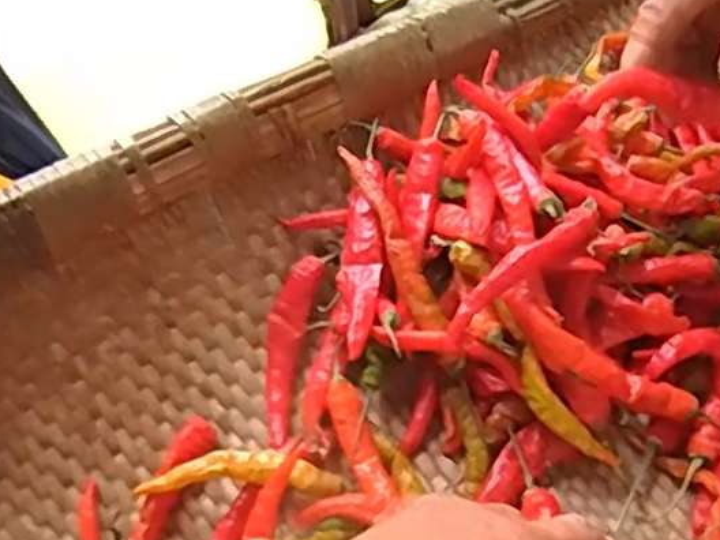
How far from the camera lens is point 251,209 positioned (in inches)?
18.05

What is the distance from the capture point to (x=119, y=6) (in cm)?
92.9

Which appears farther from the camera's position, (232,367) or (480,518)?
(232,367)

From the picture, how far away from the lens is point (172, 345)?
447 millimetres

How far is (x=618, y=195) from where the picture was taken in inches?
17.48

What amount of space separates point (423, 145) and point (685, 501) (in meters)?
0.220

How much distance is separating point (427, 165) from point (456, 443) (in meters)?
0.145

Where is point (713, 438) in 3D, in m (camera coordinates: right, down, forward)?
(0.168, 0.080, 0.399)

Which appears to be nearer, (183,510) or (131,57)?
(183,510)

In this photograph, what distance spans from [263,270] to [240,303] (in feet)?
0.073

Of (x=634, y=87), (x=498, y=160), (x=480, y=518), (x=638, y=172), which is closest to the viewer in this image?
(x=480, y=518)

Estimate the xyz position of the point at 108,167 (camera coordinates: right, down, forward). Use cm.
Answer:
(-12.2, -5.0, 41.4)

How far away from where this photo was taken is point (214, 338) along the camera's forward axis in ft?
1.495

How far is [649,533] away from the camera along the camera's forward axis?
0.402 meters

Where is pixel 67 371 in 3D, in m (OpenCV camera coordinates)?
(-0.147, 0.051, 0.426)

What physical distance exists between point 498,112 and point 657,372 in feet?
0.489

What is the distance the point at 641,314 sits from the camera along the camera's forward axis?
0.407 meters

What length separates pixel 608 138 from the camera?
1.493 feet

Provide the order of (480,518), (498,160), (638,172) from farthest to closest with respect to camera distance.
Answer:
(638,172)
(498,160)
(480,518)

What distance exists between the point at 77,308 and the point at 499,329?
8.34 inches

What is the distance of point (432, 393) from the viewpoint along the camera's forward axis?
1.435 feet

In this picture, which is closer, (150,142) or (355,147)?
(150,142)

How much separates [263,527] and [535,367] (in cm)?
14.8
